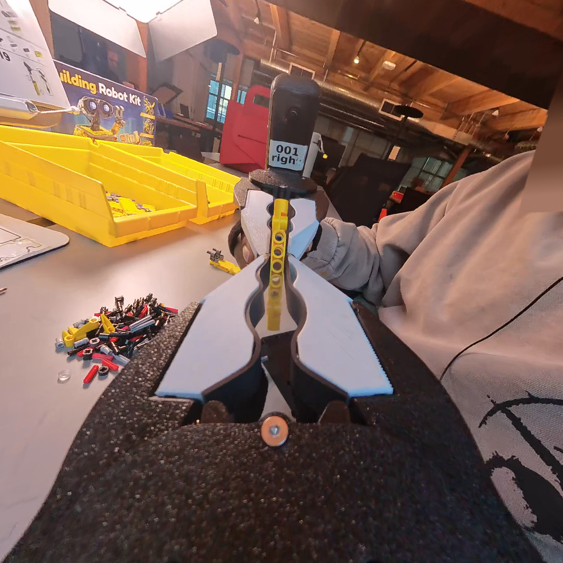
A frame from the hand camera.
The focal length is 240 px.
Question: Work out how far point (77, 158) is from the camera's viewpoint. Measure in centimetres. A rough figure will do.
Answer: about 51 cm

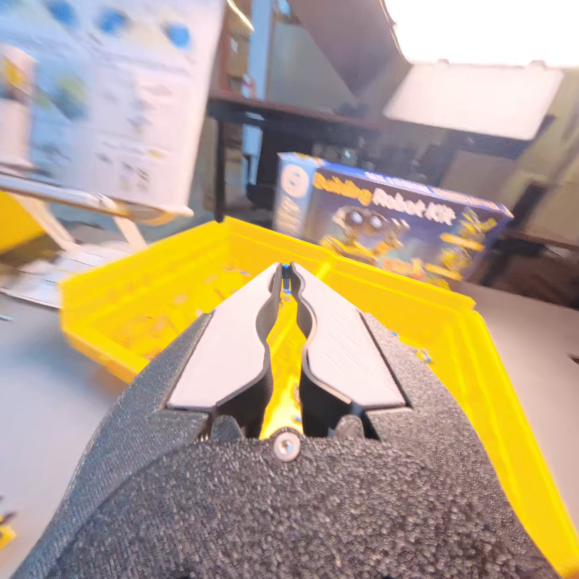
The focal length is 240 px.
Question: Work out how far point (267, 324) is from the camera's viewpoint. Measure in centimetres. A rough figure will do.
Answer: about 10 cm

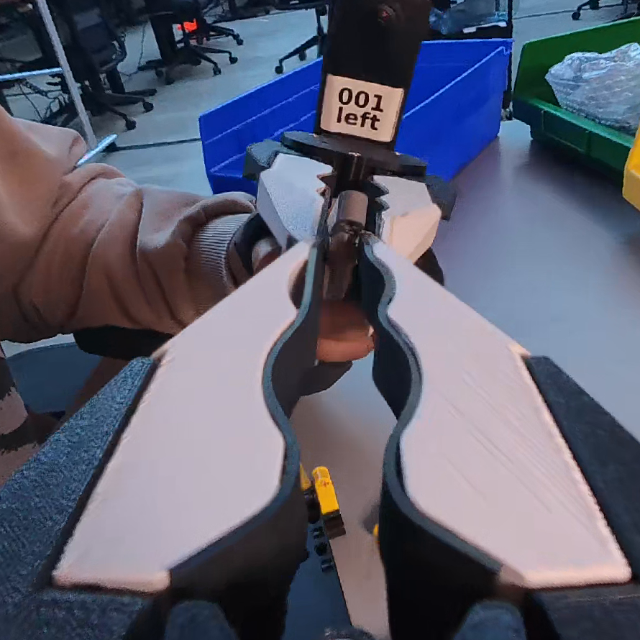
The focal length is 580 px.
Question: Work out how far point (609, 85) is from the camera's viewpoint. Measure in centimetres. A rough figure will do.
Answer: about 47 cm

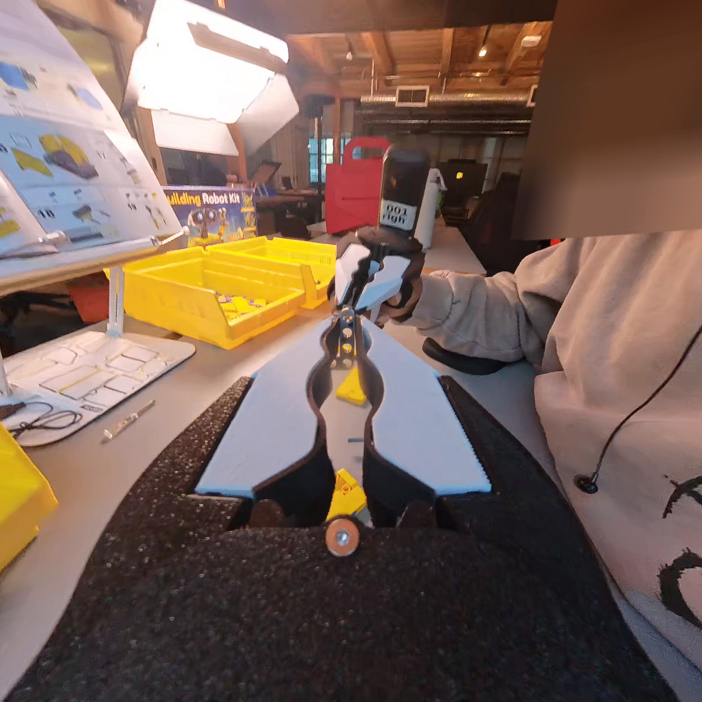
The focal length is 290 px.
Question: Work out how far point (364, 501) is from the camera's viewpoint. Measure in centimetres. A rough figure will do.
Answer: about 25 cm

